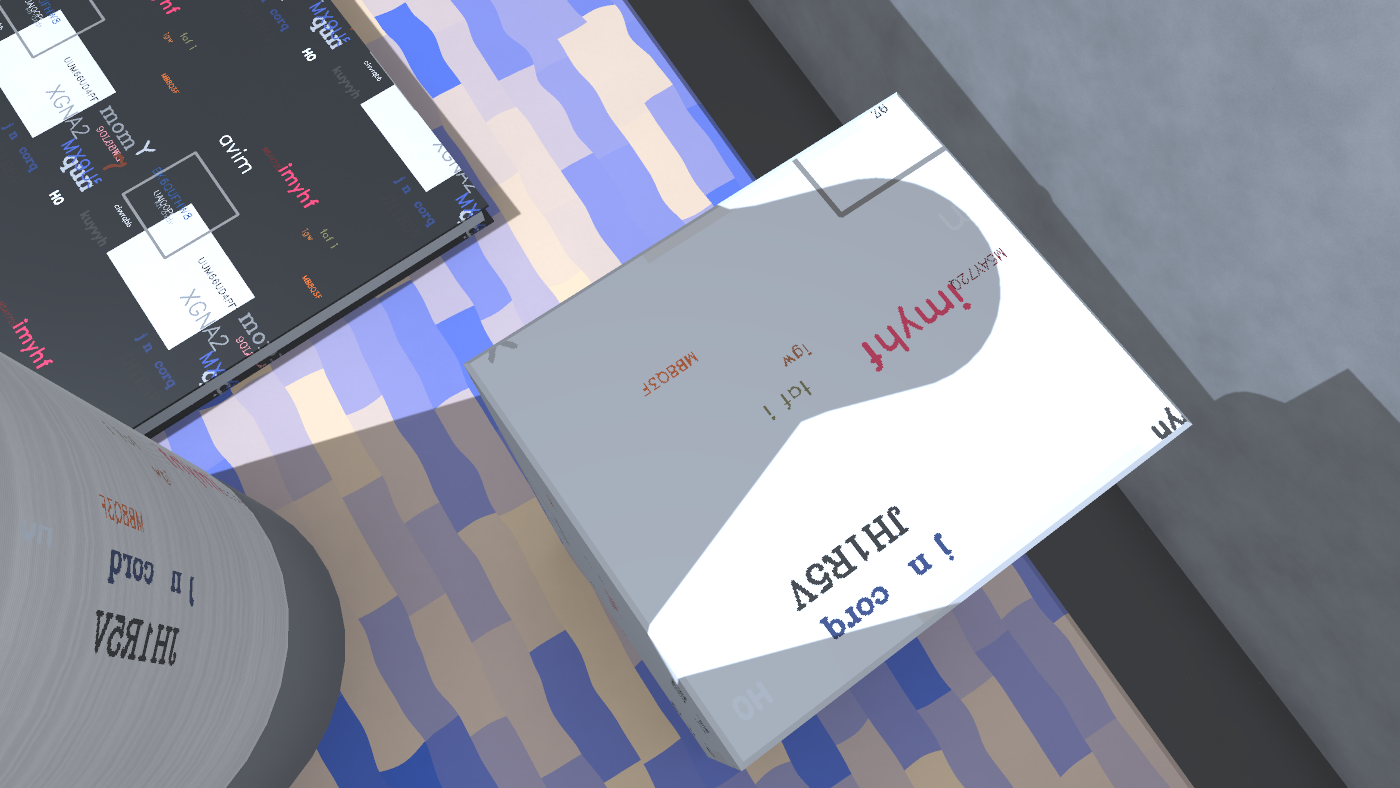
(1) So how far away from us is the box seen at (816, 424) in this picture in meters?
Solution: 0.142
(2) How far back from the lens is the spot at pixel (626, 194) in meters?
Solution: 0.297
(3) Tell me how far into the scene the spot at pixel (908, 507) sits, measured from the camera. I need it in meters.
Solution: 0.138
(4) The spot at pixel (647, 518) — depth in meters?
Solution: 0.137
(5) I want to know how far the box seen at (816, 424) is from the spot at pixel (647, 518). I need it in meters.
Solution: 0.026
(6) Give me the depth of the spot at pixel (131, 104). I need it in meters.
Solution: 0.291
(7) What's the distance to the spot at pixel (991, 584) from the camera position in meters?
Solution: 0.264
